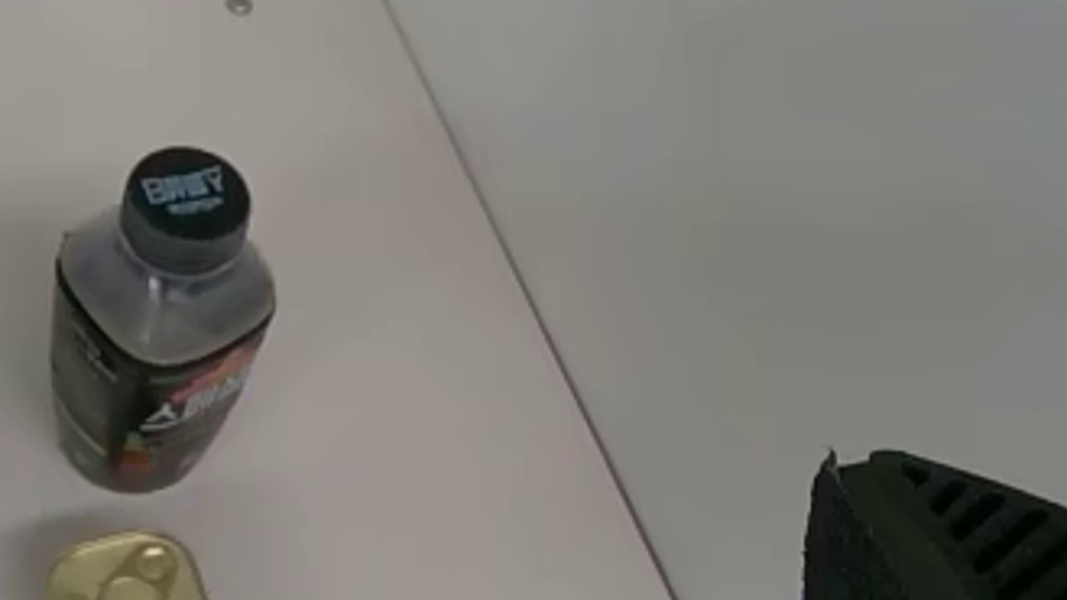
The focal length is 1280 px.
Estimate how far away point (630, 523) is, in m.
0.600
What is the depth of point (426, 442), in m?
0.586
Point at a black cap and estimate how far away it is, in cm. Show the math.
Position in the image: (183, 202)
Edges: (124, 200), (248, 220)
Apparent span = √((248 − 124)² + (220 − 200)²) = 126 px
Actual span ≈ 3.9 cm
Depth = focal length × actual span ÷ apparent span = 1280 × 3.9 ÷ 126 = 39.6 cm
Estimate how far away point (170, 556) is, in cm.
47.3
